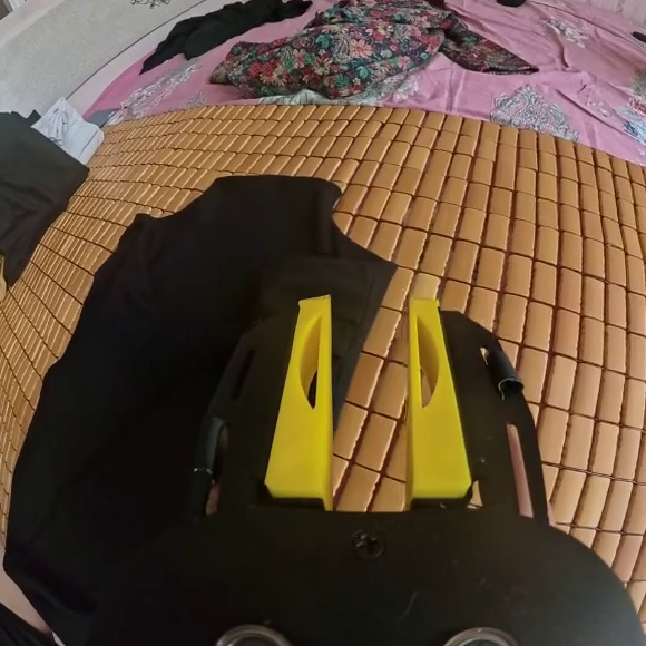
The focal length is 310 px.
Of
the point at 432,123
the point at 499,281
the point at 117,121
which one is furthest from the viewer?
the point at 117,121

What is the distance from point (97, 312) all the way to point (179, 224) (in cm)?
12.6

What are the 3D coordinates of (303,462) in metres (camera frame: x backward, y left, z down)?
(-0.066, 0.005, 0.031)

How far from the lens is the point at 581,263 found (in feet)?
0.622

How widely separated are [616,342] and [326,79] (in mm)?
459

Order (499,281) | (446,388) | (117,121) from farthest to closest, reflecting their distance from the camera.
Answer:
(117,121) → (499,281) → (446,388)

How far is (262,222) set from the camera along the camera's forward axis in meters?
0.274

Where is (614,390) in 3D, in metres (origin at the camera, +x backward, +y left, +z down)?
(-0.152, -0.199, 0.053)

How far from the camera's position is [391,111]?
31.4 centimetres

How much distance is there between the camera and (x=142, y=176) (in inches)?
15.68

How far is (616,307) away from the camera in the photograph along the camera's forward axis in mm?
170

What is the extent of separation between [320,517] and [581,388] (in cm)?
20.6

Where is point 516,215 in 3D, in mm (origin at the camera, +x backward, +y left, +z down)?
(-220, -163, -90)

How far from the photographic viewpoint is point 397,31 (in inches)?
12.78

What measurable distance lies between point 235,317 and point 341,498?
6.07 inches

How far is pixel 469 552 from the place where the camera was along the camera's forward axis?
0.041 meters

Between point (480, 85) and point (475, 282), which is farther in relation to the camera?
point (480, 85)

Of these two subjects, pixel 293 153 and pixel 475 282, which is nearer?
pixel 475 282

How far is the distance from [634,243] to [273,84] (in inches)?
19.68

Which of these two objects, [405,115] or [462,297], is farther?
[405,115]

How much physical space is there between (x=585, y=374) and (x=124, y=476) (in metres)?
0.361

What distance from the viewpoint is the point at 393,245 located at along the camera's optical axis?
240mm

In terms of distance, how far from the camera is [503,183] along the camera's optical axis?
9.27 inches
